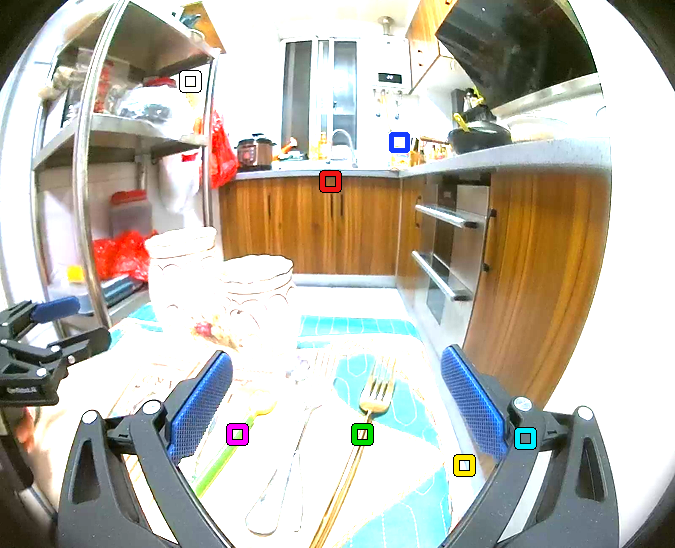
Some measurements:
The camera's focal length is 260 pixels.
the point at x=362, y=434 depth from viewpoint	7 inches
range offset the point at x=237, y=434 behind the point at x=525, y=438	5 inches
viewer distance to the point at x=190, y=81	37 inches
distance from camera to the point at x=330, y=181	60 inches
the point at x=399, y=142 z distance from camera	69 inches
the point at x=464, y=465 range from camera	20 inches
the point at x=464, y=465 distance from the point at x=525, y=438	28 inches
